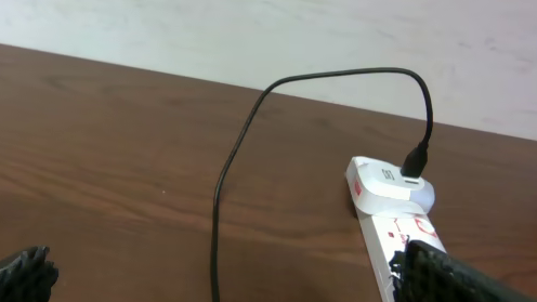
Robot, how far are your fingertips from the socket at 392,232? Tell me briefly. -> The gap between the jaw tips and the socket at 392,232 is about 26.4 cm.
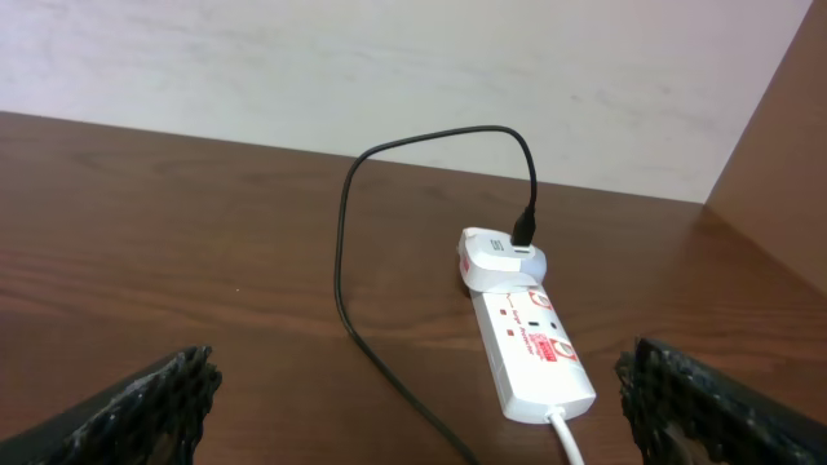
Robot, how far are your fingertips from the socket at 530,342? Tell me briefly. -> The gap between the jaw tips and the socket at 530,342 is about 22.8 cm.
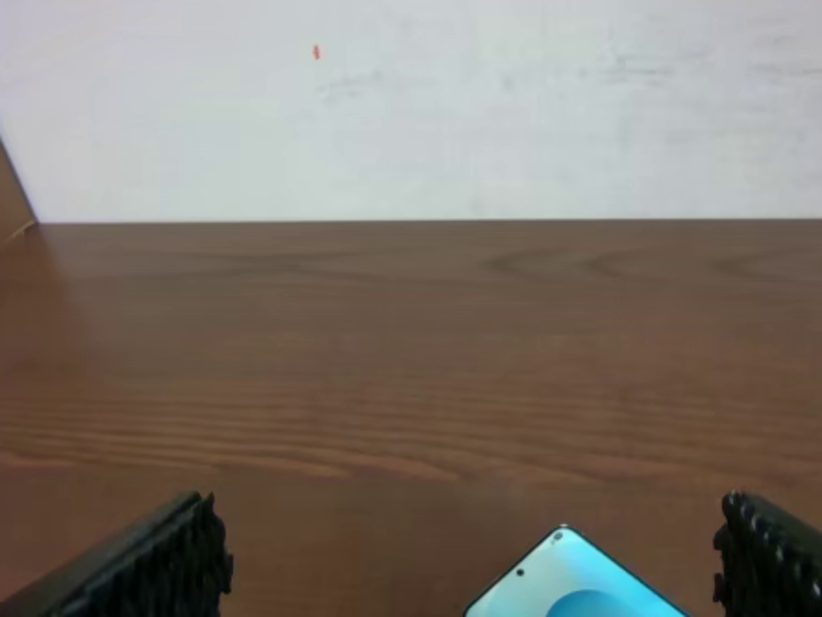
Robot, how far are your fingertips from the phone at 597,606? Tell me briefly. -> The gap between the jaw tips and the phone at 597,606 is about 18.2 cm.
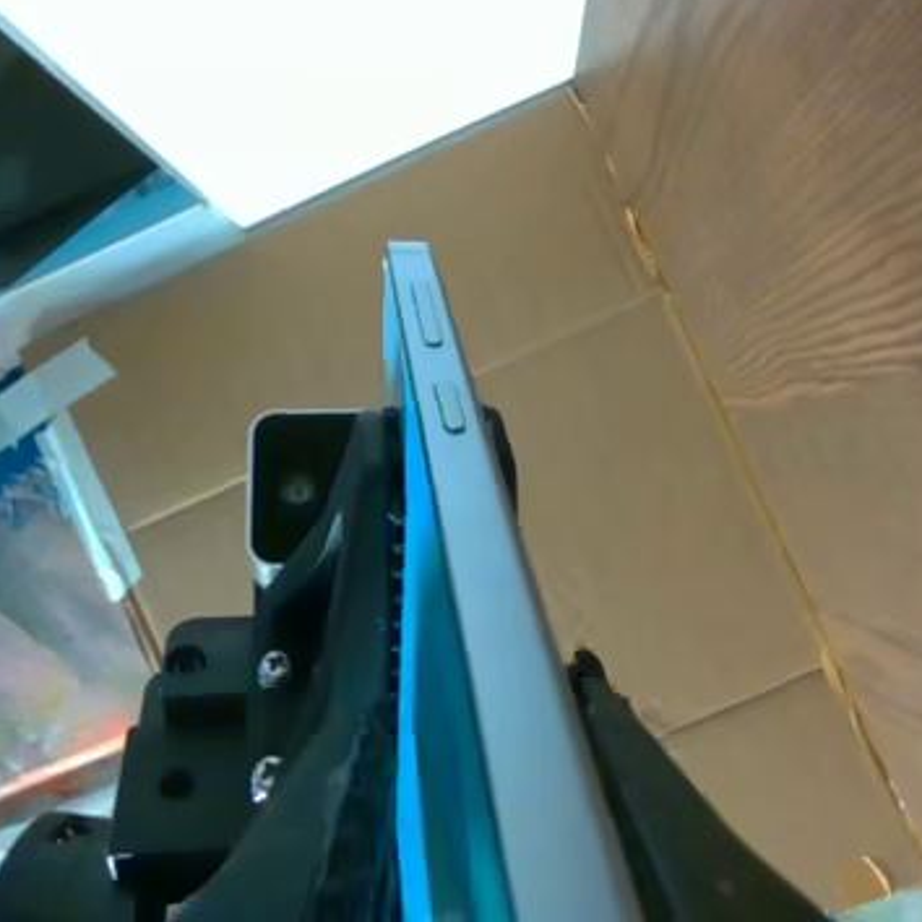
Robot, how far are your fingertips from the phone at 459,558? Tell me briefly. -> The gap between the jaw tips and the phone at 459,558 is about 2.3 cm.
